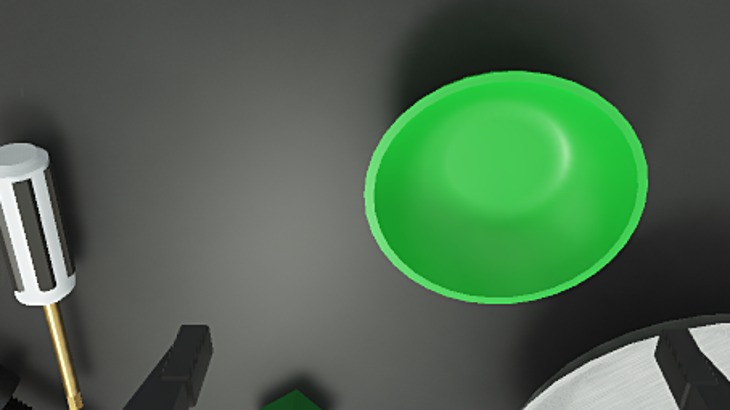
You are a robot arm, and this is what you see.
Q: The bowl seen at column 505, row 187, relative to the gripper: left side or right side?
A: The answer is right.
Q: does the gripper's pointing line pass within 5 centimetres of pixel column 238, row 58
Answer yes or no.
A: No
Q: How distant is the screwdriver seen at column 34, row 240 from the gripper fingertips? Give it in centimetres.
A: approx 16.4 centimetres
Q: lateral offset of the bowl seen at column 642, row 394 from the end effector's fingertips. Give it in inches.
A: My estimate is 4.0 inches to the right.
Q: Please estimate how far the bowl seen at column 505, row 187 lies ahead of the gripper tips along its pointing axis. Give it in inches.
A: 3.7 inches from the fingertips.
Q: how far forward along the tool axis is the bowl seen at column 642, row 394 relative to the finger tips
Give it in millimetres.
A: Still 95 millimetres.
